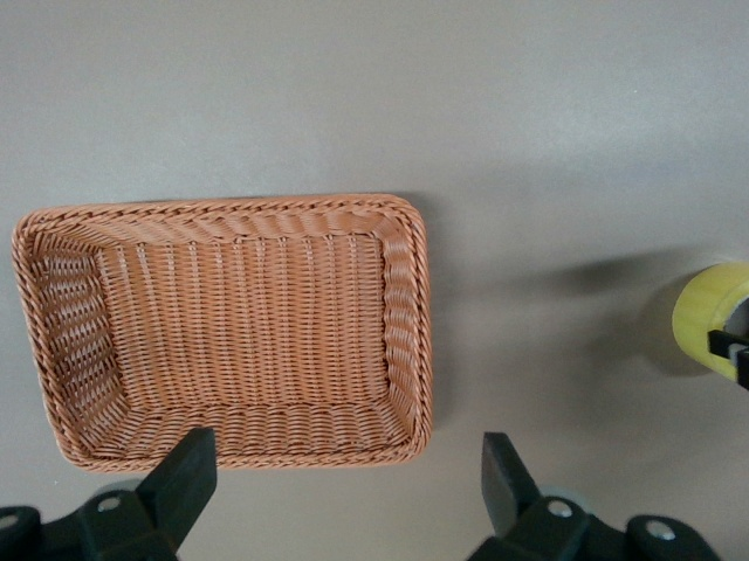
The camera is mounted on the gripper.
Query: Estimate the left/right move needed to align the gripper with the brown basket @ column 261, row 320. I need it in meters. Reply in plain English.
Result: Should be 0.105 m to the left.
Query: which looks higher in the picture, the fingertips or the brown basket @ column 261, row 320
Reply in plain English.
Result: In the picture, the brown basket @ column 261, row 320 appears higher than the fingertips.
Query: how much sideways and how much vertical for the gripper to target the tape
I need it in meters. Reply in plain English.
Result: Shift it 0.314 m to the right and 0.023 m up.
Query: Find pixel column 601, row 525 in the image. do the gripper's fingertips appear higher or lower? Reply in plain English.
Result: In the image, the gripper's fingertips appear higher than pixel column 601, row 525.
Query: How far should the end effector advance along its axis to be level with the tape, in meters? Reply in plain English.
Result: About 0.253 m along the axis.
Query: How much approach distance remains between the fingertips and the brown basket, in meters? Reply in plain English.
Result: The brown basket: 0.283 m.
